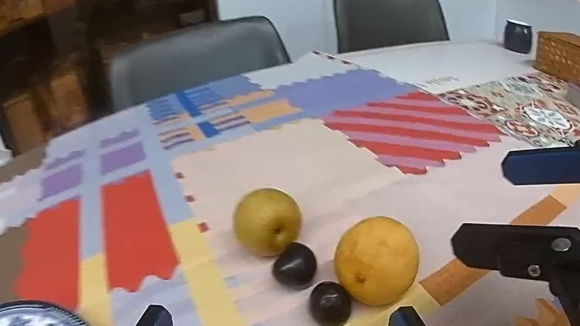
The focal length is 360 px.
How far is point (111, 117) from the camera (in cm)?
54.5
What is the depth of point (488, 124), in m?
0.39
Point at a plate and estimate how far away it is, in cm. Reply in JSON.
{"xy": [44, 325], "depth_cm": 20.7}
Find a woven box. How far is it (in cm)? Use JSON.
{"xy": [563, 55], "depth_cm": 54.0}
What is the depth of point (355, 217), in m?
0.28
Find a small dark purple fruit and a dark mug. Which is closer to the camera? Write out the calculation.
Small dark purple fruit: at (331, 304), depth ≈ 19.6 cm
Dark mug: at (517, 39), depth ≈ 72.3 cm
Depths: 19.6 < 72.3
Closer: small dark purple fruit
